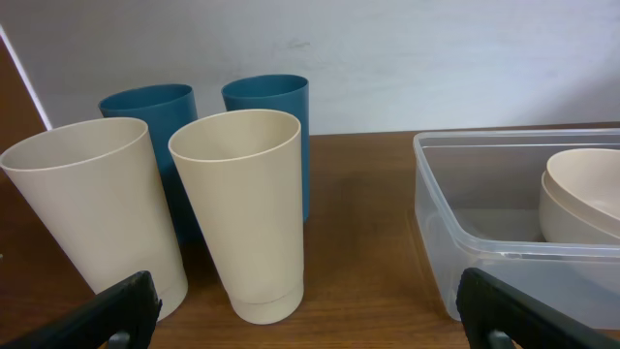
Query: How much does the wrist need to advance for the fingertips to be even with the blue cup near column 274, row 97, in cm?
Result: 21.5 centimetres forward.
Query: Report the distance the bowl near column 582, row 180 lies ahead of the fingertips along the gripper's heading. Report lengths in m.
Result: 0.232 metres along the approach axis.
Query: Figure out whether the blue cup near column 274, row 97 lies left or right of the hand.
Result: Easy: left.
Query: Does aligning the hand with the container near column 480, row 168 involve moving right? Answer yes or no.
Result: Yes
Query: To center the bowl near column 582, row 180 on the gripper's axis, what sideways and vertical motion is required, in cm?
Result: It's 29.7 centimetres right and 8.3 centimetres down in the gripper's frame.
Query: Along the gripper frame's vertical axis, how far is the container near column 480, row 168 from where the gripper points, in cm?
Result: The gripper should go 8.0 centimetres down.
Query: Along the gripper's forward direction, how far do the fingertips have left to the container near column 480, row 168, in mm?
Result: Around 260 millimetres to go.
